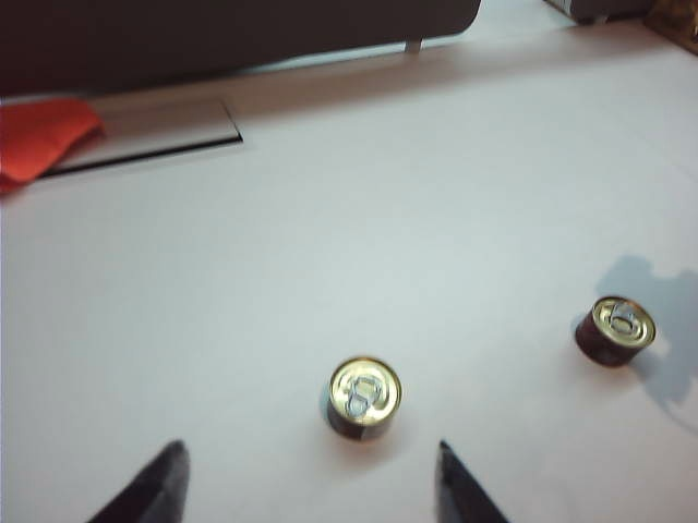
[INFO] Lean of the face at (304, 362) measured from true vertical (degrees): 90
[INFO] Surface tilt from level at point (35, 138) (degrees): 10
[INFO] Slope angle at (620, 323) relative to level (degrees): 0
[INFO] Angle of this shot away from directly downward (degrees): 40
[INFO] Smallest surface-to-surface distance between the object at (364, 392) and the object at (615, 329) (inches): 7.4
